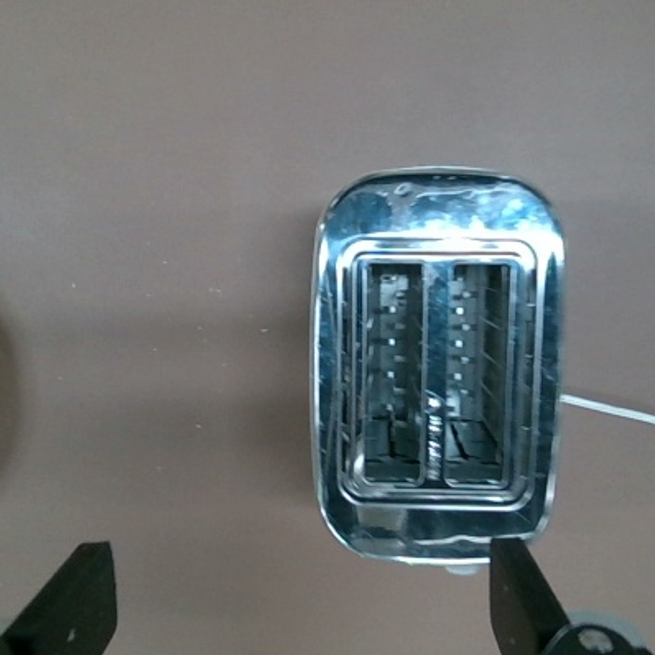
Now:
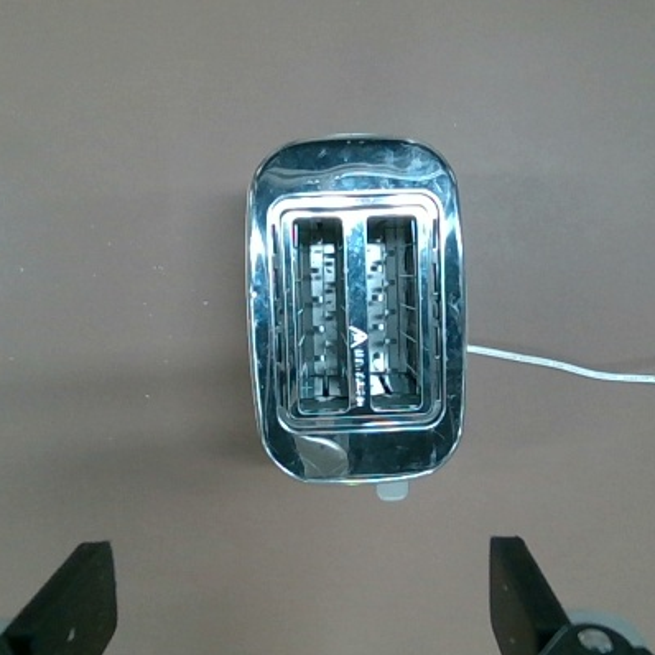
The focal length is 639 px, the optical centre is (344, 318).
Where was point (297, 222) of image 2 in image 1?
[371, 265]
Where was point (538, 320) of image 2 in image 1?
[635, 368]
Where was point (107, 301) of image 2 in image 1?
[161, 324]
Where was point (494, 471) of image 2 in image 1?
[572, 532]
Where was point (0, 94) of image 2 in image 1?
[58, 98]
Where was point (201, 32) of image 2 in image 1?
[272, 33]
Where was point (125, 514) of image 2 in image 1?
[171, 547]
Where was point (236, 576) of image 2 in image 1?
[283, 621]
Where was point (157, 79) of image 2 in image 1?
[222, 85]
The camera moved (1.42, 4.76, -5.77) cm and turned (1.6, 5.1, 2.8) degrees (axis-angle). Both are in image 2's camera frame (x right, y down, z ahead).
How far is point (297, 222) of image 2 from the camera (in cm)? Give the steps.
In image 1: (371, 265)
Lens distortion: small
Corrected for the turn = (371, 265) rotated by (-1.6, -5.1, -2.8) degrees = (312, 283)
Parallax in y = 283 − 222 = 61 px
Pixels from centre = 283 − 318 = -35 px
Depth = (focal length × move down − pixels from centre × move ahead) / parallax = (639 × 4.76 − (-35) × (-5.77)) / 61 = (3041.64 − 201.95) / 61 = 2839.69 / 61 = 46.6 cm
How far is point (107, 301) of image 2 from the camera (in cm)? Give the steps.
In image 1: (161, 324)
Lens distortion: small
Corrected for the turn = (161, 324) rotated by (-1.6, -5.1, -2.8) degrees = (98, 353)
Parallax in y = 353 − 301 = 52 px
Pixels from centre = 353 − 318 = 35 px
Depth = (focal length × move down − pixels from centre × move ahead) / parallax = (639 × 4.76 − 35 × (-5.77)) / 52 = (3041.64 − (-201.95)) / 52 = 3243.59 / 52 = 62.4 cm
